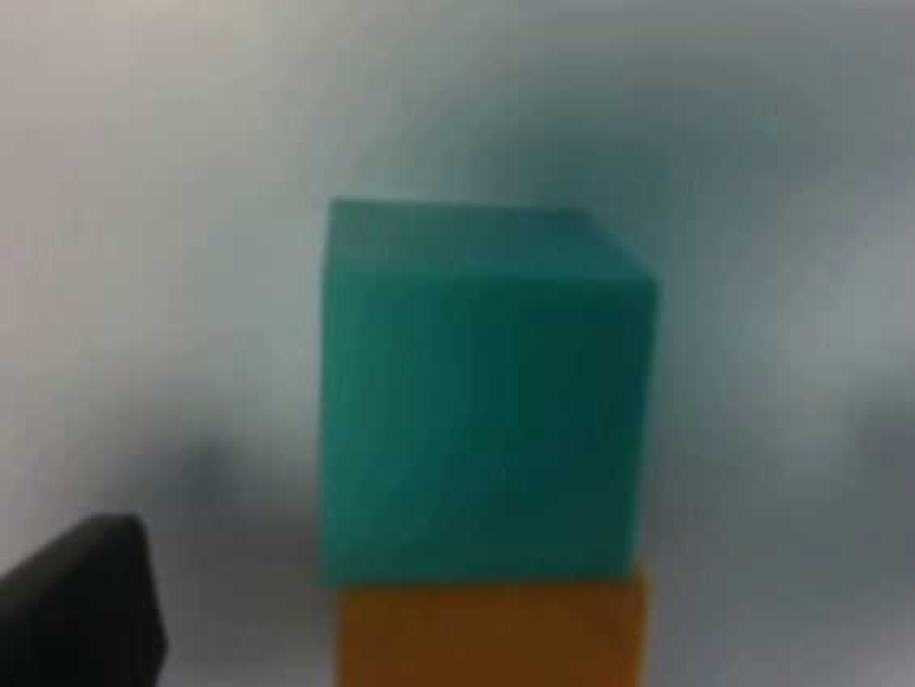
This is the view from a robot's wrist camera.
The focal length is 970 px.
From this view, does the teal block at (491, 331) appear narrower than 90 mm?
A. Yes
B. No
A

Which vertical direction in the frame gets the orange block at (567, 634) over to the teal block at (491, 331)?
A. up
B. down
A

